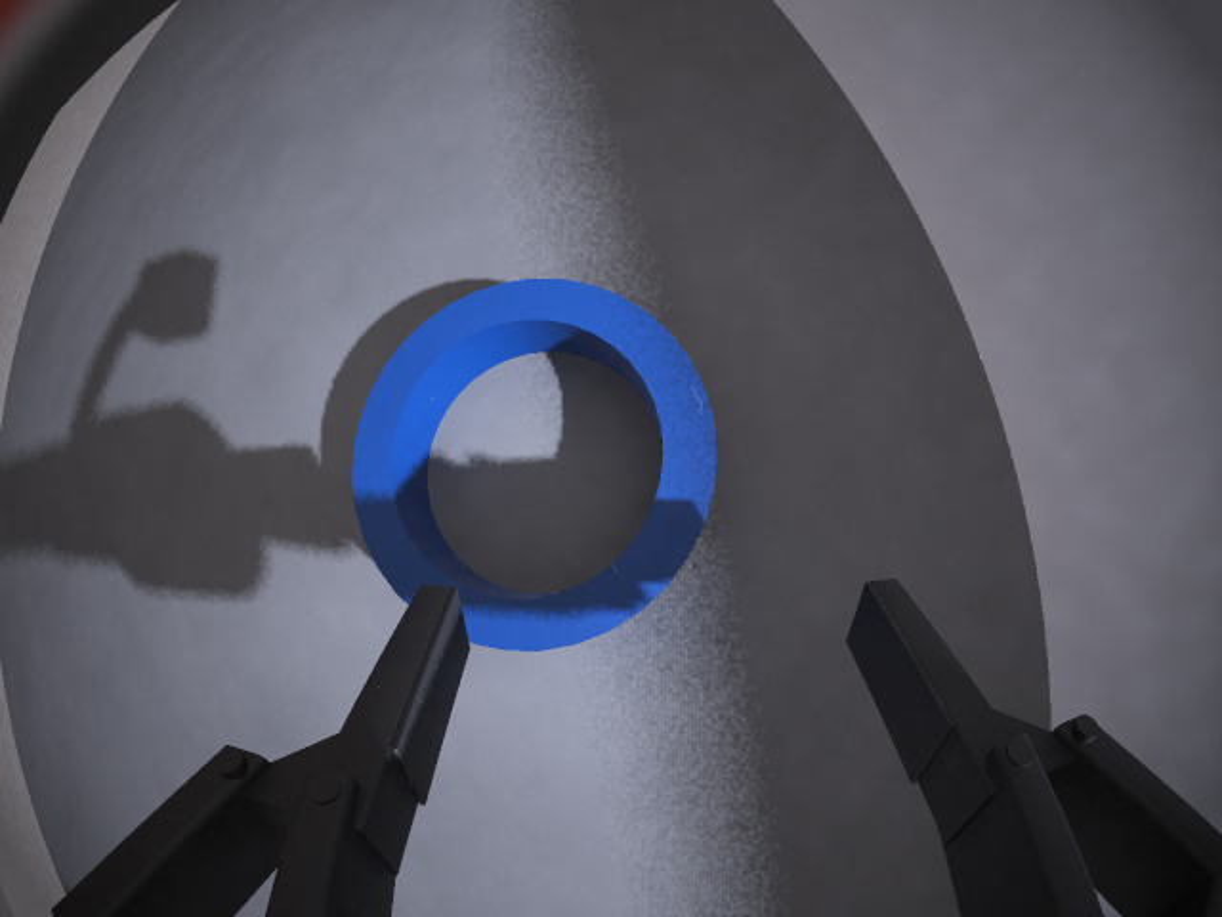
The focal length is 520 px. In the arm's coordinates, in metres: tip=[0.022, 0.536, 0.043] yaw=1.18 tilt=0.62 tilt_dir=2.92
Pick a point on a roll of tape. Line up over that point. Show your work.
Roll of tape: pixel (440, 381)
Where the gripper would land if it went straight down: (669, 600)
Gap right in the image ~ -0.068 m
Gap up in the image ~ 0.064 m
Image right, in the arm's axes = (cos(yaw), sin(yaw)) = (cos(1.18), sin(1.18)) = (0.381, 0.925)
Image up, in the arm's axes = (-sin(yaw), cos(yaw)) = (-0.925, 0.381)
Move = gap right * image right + gap up * image up = -0.068 * (0.381, 0.925) + 0.064 * (-0.925, 0.381) = (-0.085, -0.039) m
New position = tip + move = (0.022, 0.536) + (-0.085, -0.039) = (-0.063, 0.497) m
Distance to move = sqrt((-0.085)**2 + (-0.039)**2) = 0.094 m
Lined up already (within 0.02 m)? 0.094 >= 0.02, so no
